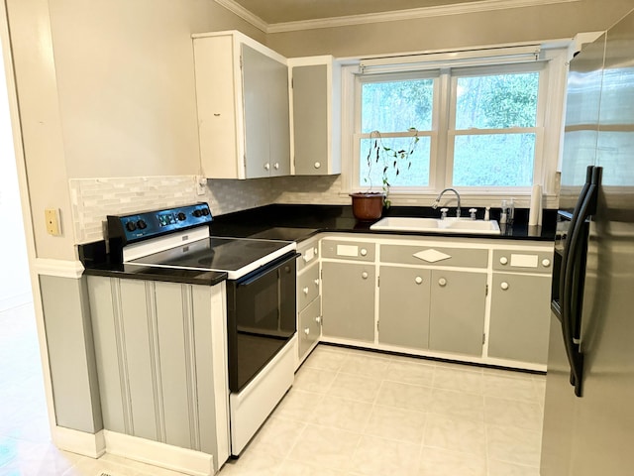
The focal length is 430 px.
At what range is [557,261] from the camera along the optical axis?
5.15ft

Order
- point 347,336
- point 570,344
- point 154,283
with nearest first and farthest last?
1. point 570,344
2. point 154,283
3. point 347,336

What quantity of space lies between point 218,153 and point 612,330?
221 centimetres

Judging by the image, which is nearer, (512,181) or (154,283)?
(154,283)

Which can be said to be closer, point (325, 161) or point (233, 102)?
point (233, 102)

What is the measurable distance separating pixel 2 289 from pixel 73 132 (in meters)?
2.96

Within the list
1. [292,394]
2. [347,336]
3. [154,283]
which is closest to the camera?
[154,283]

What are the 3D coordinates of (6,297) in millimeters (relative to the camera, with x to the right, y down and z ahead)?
(-2902, 560, 3977)

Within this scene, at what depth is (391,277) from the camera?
293cm

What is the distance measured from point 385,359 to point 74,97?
2.40 metres

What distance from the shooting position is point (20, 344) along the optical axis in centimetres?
320

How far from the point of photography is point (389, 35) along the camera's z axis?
10.8 ft

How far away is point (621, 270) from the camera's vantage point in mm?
1054

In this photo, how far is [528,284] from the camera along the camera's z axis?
2641mm

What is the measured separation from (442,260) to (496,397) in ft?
2.86

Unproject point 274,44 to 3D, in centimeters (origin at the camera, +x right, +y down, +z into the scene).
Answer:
(-35, -163, 358)

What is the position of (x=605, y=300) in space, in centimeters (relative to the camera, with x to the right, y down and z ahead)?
(77, 17, 113)

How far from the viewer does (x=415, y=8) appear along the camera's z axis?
10.3 feet

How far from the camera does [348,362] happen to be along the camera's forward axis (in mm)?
2934

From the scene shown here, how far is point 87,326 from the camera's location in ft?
6.26

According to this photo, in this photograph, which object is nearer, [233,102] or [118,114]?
[118,114]

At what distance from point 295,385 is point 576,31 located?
3012 mm

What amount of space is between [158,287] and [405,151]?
240 cm
